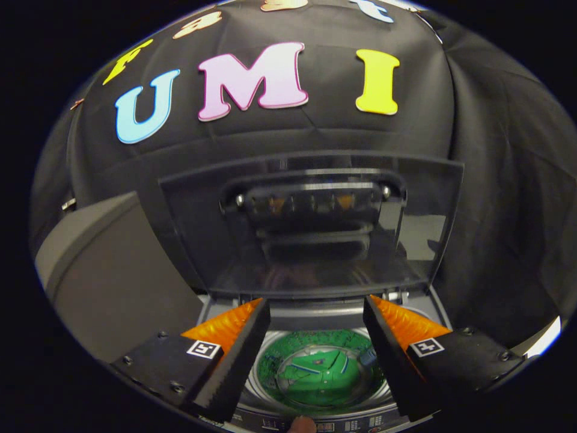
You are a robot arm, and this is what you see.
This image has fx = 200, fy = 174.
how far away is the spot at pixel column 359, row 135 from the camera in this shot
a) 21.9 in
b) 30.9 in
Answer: a
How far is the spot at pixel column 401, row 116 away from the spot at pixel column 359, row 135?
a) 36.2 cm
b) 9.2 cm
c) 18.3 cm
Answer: c
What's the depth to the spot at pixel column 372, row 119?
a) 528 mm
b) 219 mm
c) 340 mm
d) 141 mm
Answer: a
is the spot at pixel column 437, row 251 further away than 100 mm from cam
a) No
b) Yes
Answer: b
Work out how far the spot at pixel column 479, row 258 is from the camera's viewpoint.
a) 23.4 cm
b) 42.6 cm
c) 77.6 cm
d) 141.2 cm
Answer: b
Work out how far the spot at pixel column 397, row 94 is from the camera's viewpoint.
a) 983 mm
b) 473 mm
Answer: b
